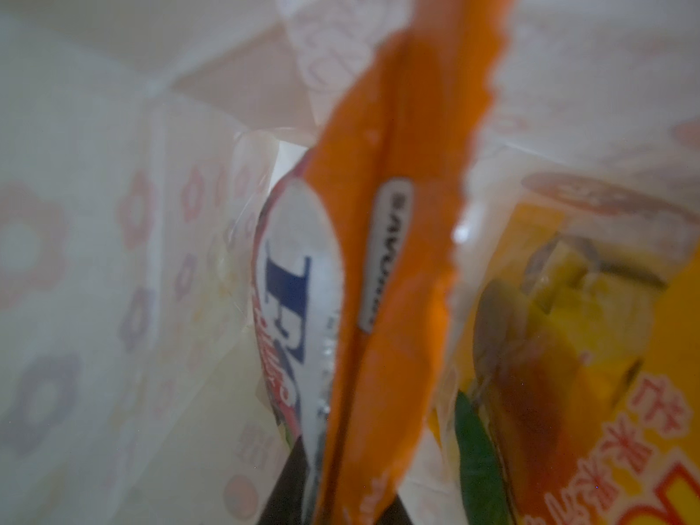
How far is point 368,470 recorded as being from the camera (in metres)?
0.06

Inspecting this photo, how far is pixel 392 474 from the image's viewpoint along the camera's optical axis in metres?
0.06

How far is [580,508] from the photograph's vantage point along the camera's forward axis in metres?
0.08

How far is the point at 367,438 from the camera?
0.06m

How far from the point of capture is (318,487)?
0.06 metres

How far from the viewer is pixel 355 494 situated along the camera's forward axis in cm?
6.0

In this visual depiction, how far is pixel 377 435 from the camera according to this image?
6.1 centimetres

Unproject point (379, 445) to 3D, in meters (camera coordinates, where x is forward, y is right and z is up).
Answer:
(0.060, 0.006, -0.036)

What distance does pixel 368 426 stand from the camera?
0.202 ft

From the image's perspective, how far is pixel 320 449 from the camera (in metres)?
0.06
